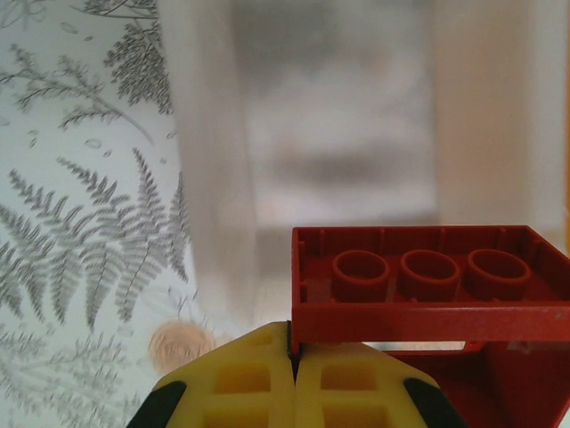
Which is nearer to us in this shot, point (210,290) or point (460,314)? point (460,314)
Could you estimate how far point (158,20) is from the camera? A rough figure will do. about 177 mm
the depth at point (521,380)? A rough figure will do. about 96 mm
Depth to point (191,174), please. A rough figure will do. about 189 mm
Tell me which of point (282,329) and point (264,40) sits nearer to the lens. point (282,329)
